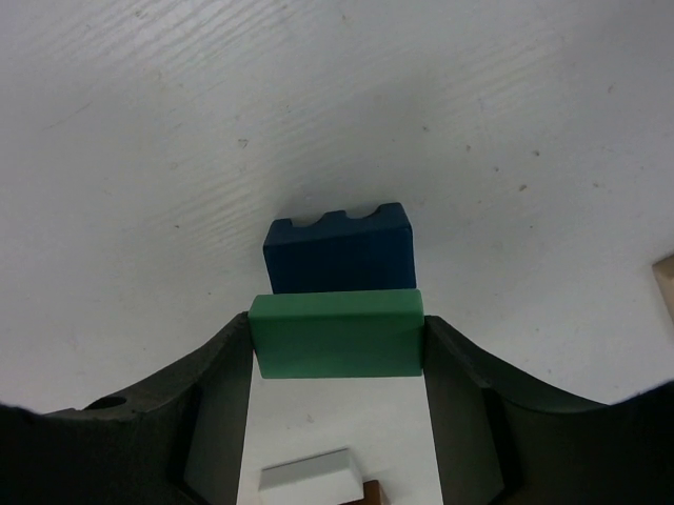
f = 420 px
Prompt: Estimate depth: the green block located at x=344, y=334.
Response: In camera coordinates, the green block located at x=344, y=334 has a depth of 5.1 inches.

Prompt: Compared with the jaws, is the brown block located at x=371, y=489 on the left or the right?
Response: The side of the gripper that the brown block located at x=371, y=489 is on is the right.

Prompt: Along the approach vector, what's the offset from the TCP to the blue block located at x=342, y=253?
Response: The gripper's remaining advance to be level with the blue block located at x=342, y=253 is 0.9 inches.

Prompt: What's the lateral misalignment of the white block located at x=329, y=479 relative to the jaws?
Response: The horizontal offset in the image from the tool tip to the white block located at x=329, y=479 is 0.4 inches to the left.

